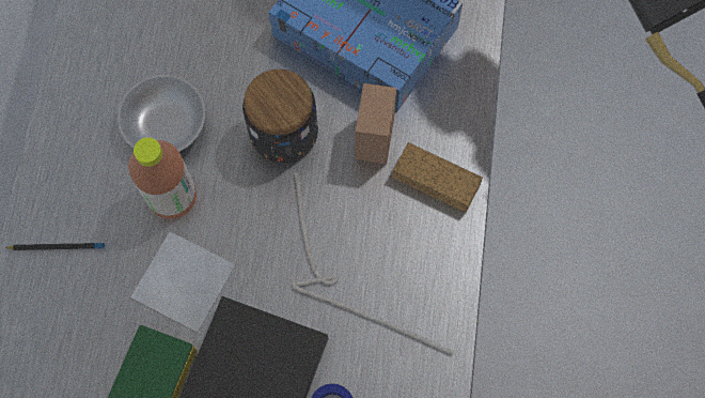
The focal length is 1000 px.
distance camera the box seen at 247,386
Tell me briefly.
I'd say 3.8 feet.
depth of the bowl seen at 161,111
Tell me briefly.
Somewhere near 4.2 feet.
distance camera the bottle seen at 162,178
Tell me briefly.
The camera is 3.7 feet from the bottle seen at 162,178.
I'm checking: the sponge seen at 151,379 further than 7 feet from the camera? Yes or no?
No.
Along the viewing direction, how far away is the surface at 702,18? Tell me briefly.
That's 7.2 feet.
The bowl seen at 161,111 is how far from the bottle seen at 162,178? Tell me briefly.
Somewhere around 0.6 feet.
How far off is the surface at 201,167 from whoever took this picture? Tell me briefly.
I'd estimate 4.1 feet.
